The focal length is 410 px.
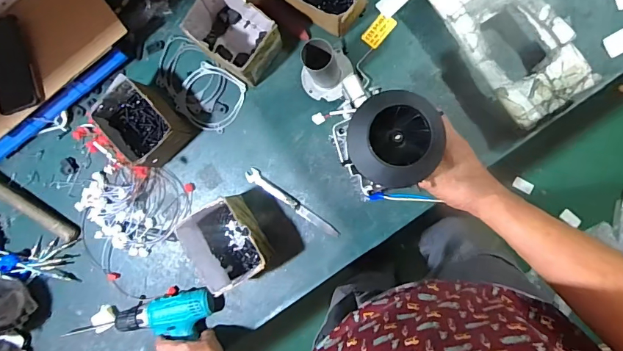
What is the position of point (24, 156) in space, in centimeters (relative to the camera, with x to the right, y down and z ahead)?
(-57.8, -3.9, 82.3)

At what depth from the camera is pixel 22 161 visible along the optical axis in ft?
2.698

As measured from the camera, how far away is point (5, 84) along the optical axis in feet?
2.492

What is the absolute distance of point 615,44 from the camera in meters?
0.715

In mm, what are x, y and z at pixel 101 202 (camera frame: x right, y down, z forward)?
(-412, 51, 802)

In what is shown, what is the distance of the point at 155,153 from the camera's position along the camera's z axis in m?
0.724

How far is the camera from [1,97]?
2.480 ft

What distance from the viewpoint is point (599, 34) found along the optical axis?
71.8cm

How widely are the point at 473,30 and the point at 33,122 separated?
0.825m

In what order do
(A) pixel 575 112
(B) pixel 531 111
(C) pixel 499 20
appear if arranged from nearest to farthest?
(B) pixel 531 111 → (C) pixel 499 20 → (A) pixel 575 112

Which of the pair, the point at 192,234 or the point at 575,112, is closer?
the point at 192,234

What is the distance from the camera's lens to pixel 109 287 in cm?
80.8

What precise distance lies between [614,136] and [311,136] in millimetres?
1207

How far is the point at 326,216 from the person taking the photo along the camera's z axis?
0.766 m

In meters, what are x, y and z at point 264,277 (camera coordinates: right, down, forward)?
(-0.089, 0.193, 0.783)

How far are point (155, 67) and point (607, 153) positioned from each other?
1.454 meters

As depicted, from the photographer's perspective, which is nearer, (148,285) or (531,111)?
(531,111)

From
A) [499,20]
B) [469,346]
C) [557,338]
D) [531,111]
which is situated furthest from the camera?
[499,20]

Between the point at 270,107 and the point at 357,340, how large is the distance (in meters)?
0.490

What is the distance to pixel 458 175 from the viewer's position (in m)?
0.489

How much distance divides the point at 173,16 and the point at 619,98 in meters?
1.443

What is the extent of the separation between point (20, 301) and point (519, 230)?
2.805 feet
